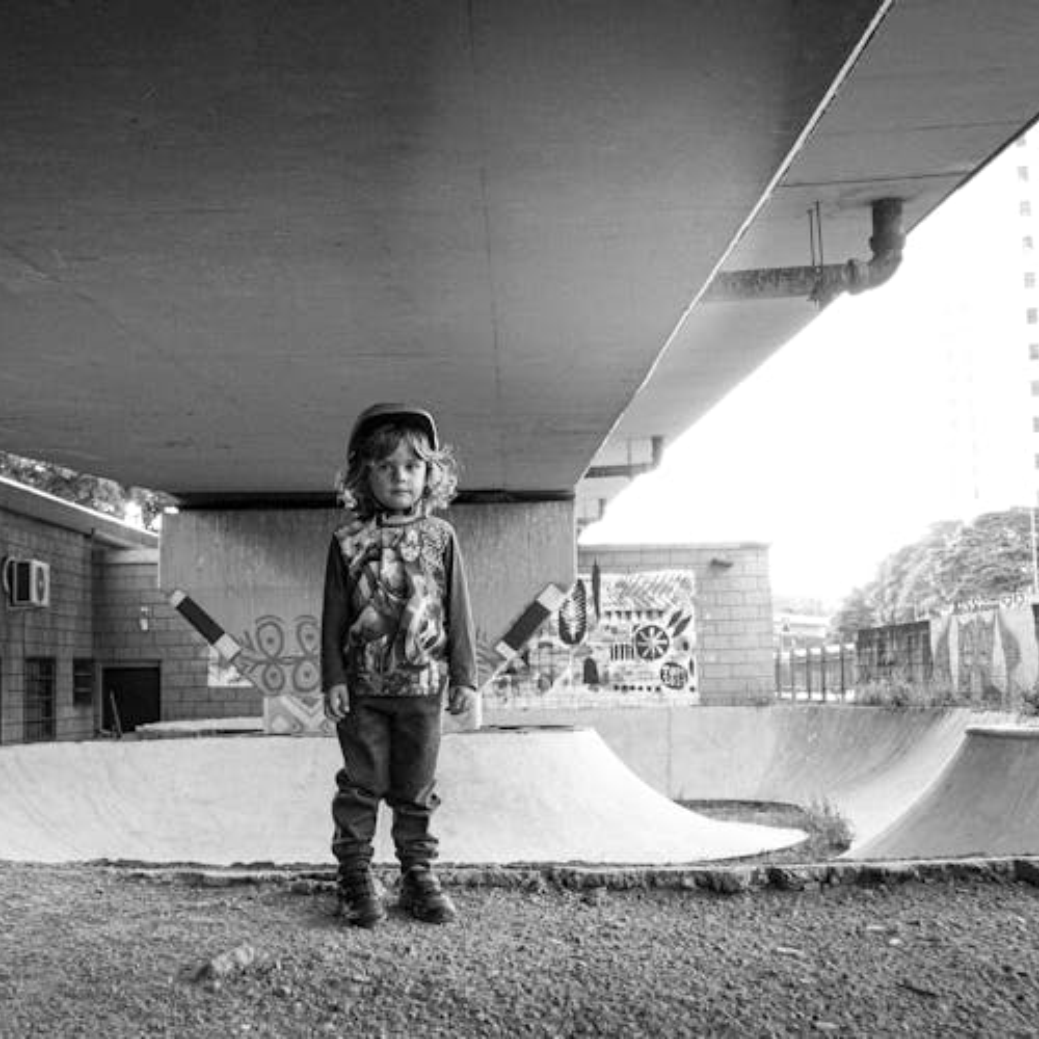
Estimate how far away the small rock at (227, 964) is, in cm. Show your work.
Edges: (196, 977), (258, 951)
Actual size ≈ 19.5 cm
Size in pixels = √((258 − 196)² + (977 − 951)²) = 67 px
Focal length ≈ 1330 px
Distance = focal length × actual size / size in pixels = 1330 × 19.5 / 67 = 387.1 cm
